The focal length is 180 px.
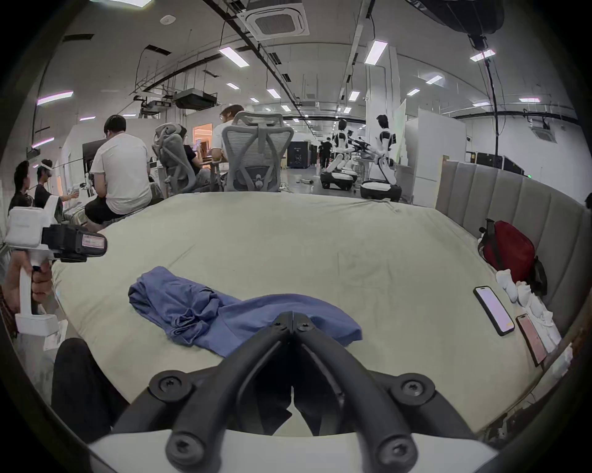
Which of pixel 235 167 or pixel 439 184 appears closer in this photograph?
pixel 439 184

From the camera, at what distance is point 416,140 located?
2246 mm

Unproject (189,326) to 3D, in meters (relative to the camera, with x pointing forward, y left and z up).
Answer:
(0.205, 0.157, -0.133)

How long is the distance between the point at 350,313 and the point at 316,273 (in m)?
0.126

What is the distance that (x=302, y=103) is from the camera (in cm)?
631.5

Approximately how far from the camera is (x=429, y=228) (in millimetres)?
634

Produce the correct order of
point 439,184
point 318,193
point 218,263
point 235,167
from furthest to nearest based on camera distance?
point 318,193 > point 235,167 > point 439,184 > point 218,263

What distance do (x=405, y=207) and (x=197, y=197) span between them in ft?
4.424

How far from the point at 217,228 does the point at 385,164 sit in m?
2.858

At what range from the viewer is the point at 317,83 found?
5.506 m

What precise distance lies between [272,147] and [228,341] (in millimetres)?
1195

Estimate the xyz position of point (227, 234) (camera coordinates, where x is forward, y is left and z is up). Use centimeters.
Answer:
(55.0, 22.8, 0.7)

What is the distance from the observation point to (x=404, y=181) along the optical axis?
2895mm

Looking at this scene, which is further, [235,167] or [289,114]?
[289,114]

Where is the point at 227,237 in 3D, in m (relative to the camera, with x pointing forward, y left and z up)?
(0.532, 0.220, -0.003)

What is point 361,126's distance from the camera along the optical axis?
6080mm

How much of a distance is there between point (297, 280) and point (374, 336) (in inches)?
7.41

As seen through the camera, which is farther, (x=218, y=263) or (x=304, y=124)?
(x=304, y=124)

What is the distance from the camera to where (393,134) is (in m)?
2.187

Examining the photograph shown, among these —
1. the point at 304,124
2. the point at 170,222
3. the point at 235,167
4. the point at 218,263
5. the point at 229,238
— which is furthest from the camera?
the point at 304,124

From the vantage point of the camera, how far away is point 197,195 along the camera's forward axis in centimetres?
113.8

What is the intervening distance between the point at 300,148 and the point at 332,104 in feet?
8.734

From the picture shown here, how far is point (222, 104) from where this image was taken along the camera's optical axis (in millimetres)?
5172
